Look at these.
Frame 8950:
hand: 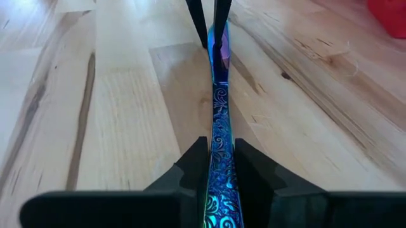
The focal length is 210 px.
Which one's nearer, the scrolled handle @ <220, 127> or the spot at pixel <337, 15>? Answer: the scrolled handle @ <220, 127>
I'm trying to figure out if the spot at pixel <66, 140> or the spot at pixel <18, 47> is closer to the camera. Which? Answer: the spot at pixel <66, 140>
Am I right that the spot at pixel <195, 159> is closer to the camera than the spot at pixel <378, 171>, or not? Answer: yep
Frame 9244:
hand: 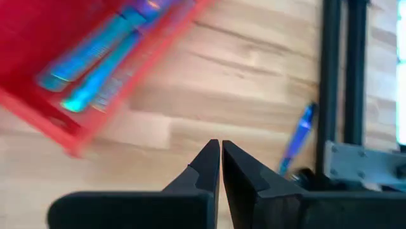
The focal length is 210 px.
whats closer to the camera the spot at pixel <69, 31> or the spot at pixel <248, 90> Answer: the spot at pixel <69, 31>
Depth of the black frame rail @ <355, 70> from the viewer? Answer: 0.324 m
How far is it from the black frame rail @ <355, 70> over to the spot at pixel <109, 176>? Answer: 0.386 m
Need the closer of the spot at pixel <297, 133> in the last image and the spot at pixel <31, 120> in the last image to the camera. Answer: the spot at pixel <31, 120> in the last image
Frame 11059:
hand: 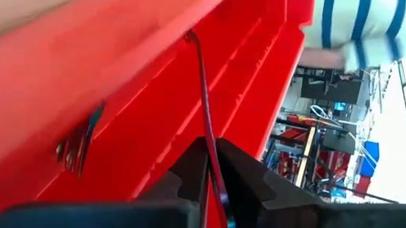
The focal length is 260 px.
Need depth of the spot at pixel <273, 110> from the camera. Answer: 0.168 m
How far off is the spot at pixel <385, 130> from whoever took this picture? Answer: 4.102 m
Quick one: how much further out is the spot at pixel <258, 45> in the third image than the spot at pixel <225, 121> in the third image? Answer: 0.067 m
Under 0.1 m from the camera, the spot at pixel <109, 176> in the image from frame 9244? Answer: nope
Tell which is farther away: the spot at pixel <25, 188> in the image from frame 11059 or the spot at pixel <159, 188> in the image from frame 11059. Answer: the spot at pixel <25, 188> in the image from frame 11059
